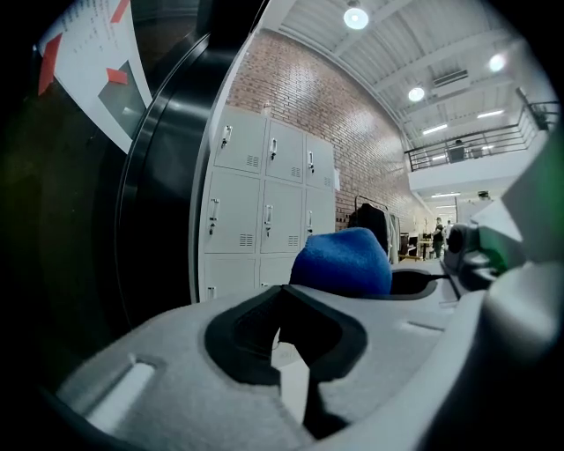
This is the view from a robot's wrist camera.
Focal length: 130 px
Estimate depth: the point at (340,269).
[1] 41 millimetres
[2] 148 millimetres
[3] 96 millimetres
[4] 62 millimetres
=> 3
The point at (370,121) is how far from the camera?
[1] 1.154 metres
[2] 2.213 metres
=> 2
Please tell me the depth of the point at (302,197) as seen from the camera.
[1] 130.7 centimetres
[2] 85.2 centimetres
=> 2
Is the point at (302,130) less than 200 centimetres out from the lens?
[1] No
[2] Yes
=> 2
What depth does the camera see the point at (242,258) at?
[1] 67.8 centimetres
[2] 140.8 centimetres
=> 1
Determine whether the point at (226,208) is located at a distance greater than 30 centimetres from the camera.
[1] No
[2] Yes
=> 2
